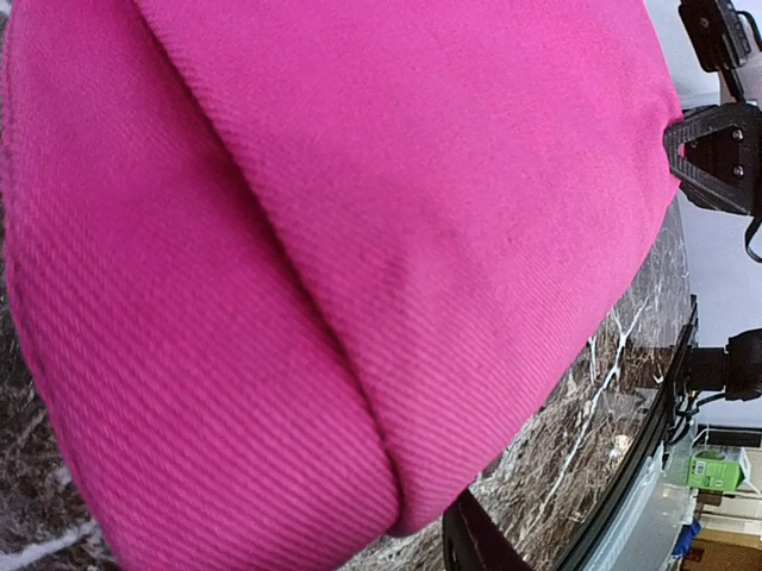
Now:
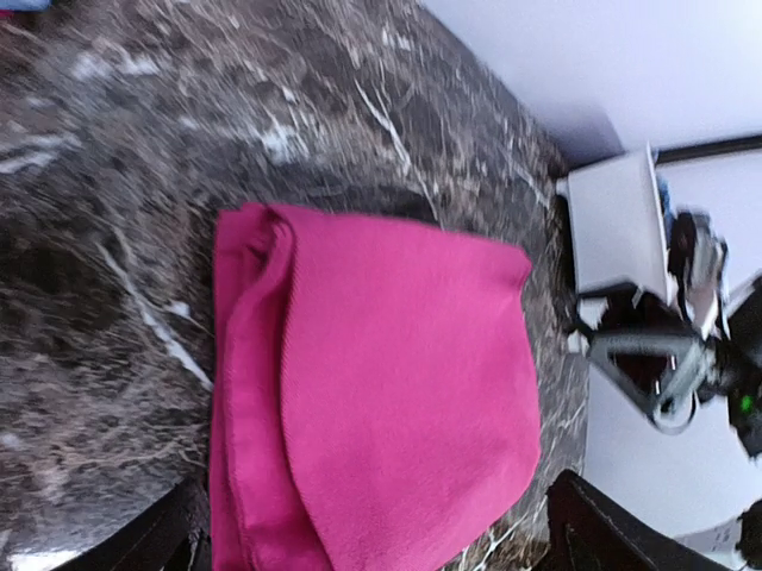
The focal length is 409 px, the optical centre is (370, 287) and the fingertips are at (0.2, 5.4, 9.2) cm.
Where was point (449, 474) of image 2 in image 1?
[545, 123]
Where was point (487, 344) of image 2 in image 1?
out of view
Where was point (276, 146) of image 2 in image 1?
out of view
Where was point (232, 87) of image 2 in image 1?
out of view
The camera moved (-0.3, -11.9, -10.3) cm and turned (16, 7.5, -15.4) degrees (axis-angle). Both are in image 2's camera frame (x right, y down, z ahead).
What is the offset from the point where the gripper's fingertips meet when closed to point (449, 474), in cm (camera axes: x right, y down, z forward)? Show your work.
Match in image 1: (545, 123)
Lens distortion: too large to triangulate
Depth ≈ 22.8 cm
Right of the camera ≈ 4.8 cm
Down from the camera ≈ 11.4 cm
Offset = (right, down, depth) − fingertips = (4.8, 11.4, 22.8) − (0.2, 5.4, 9.2) = (4.6, 6.0, 13.6) cm
Between the fingers? no
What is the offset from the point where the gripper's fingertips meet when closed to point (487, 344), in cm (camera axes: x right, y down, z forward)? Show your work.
Match in image 1: out of view, so can't triangulate
Depth ≈ 28.4 cm
Right of the camera ≈ 8.4 cm
Down from the camera ≈ 4.1 cm
Offset = (right, down, depth) − fingertips = (8.4, 4.1, 28.4) − (0.2, 5.4, 9.2) = (8.2, -1.3, 19.2) cm
Between the fingers? no
